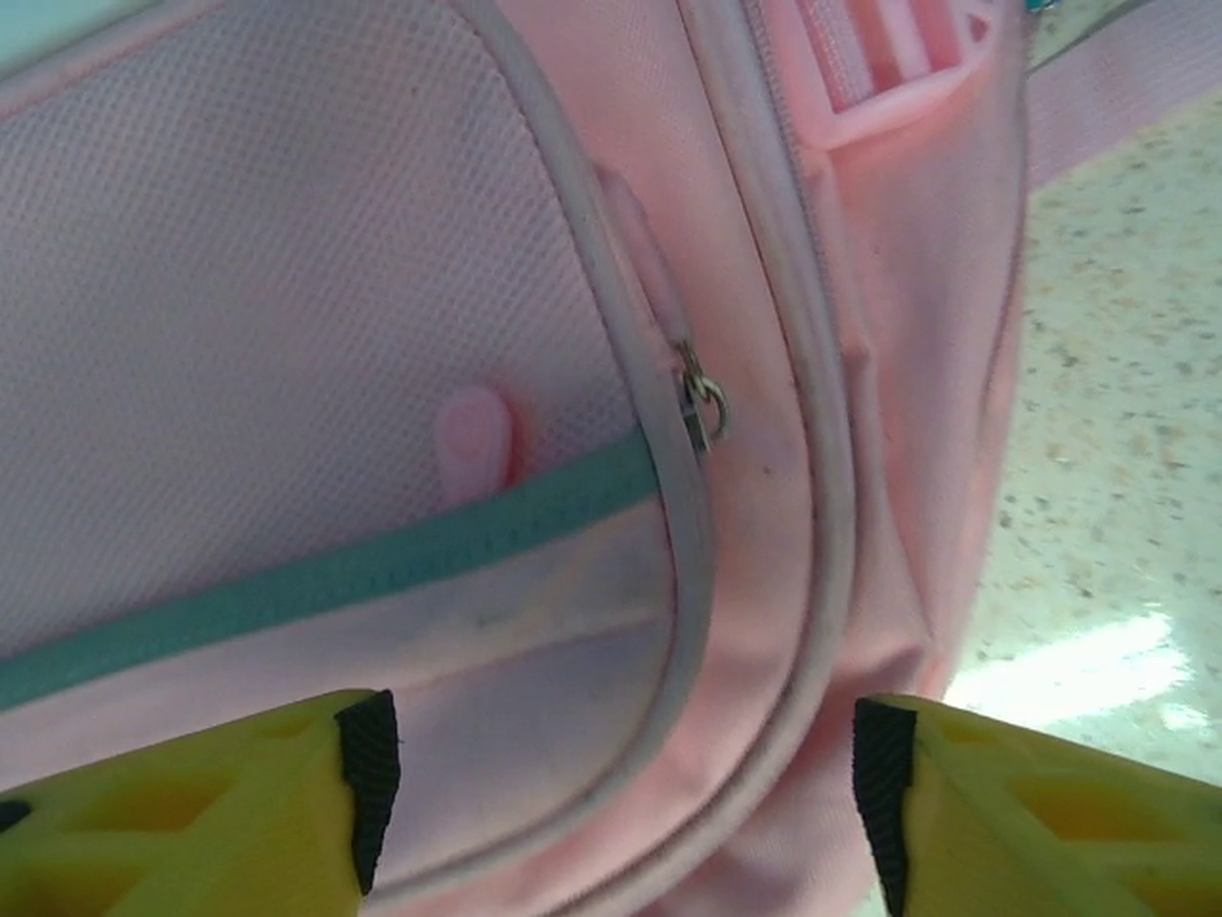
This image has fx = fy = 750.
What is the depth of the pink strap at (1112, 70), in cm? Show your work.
Physical size ≈ 2.4 cm
Edge pixels: (1094, 36), (1143, 125)
Size in the image = √((1143 - 1094)² + (125 - 36)²) = 102 px
Distance = focal length × physical size / size in the image = 750 × 2.4 / 102 = 17.6 cm
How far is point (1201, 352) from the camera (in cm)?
18.0
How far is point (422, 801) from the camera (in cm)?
12.4
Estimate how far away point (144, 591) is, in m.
0.130
